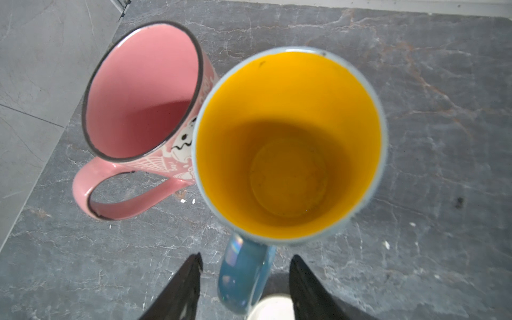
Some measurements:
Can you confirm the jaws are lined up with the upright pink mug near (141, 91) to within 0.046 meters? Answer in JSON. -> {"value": false}
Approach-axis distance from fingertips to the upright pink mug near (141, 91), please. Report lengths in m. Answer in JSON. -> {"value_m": 0.089}
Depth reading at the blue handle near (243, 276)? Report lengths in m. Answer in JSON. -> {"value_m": 0.082}
